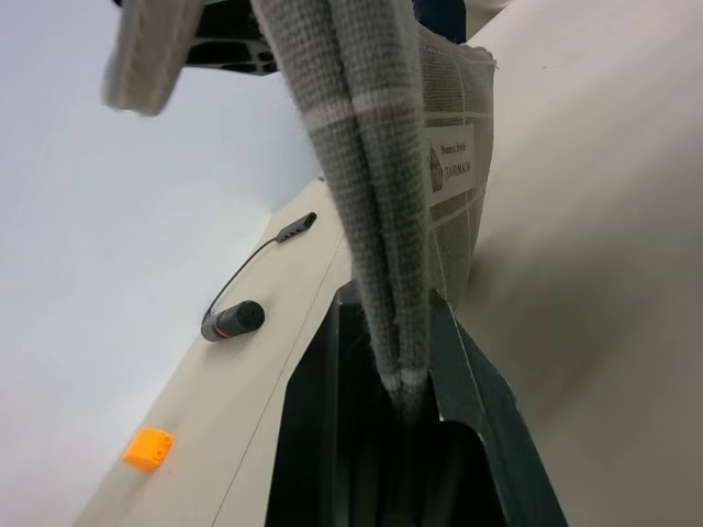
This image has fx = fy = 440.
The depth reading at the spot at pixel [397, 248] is 58mm.
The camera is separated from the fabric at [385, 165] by 57mm.
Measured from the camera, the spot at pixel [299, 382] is 64mm away.
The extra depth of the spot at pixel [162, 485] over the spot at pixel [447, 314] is 342mm.
